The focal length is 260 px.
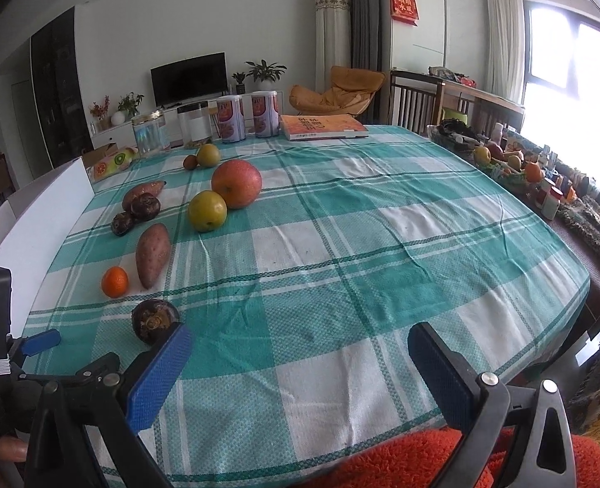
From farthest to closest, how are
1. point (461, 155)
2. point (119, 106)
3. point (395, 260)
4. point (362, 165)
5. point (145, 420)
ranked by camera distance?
1. point (119, 106)
2. point (461, 155)
3. point (362, 165)
4. point (395, 260)
5. point (145, 420)

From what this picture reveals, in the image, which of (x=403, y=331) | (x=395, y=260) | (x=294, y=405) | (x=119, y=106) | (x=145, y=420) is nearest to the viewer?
(x=145, y=420)

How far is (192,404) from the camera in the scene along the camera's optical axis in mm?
146

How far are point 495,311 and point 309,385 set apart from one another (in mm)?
197

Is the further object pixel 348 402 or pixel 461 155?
pixel 461 155

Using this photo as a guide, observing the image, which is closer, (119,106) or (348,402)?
(348,402)

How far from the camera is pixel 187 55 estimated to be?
6.707 ft

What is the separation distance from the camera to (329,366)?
0.174m

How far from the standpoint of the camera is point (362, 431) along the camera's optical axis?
0.133m

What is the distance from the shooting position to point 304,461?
0.119 meters

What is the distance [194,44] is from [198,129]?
2.553 metres

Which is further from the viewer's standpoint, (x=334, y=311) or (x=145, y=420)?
(x=334, y=311)

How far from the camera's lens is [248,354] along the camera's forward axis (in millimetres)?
182

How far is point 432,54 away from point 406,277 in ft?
9.544

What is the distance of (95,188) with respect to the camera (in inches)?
18.23

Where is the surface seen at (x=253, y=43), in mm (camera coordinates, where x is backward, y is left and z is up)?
(-2158, 512, 2230)

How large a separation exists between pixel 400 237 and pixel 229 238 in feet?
0.665

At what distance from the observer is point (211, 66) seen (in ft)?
7.195

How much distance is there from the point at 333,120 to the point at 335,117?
0.027 m

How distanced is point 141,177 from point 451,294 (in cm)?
60.4

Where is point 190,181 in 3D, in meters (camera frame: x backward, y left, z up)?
(-0.427, 0.200, 0.115)

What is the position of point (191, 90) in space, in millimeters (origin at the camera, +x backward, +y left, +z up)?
(-2291, 1209, 1730)

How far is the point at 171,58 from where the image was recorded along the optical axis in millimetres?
2006
